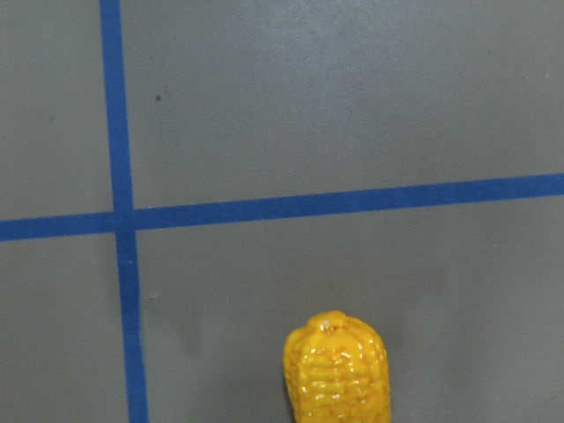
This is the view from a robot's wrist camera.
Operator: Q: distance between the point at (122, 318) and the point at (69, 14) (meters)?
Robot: 0.149 m
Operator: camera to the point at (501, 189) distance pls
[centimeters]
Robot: 18.7 cm
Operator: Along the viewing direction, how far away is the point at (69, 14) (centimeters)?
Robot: 19.6 cm
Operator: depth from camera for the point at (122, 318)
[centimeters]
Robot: 19.6 cm
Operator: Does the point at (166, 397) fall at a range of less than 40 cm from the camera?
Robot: yes
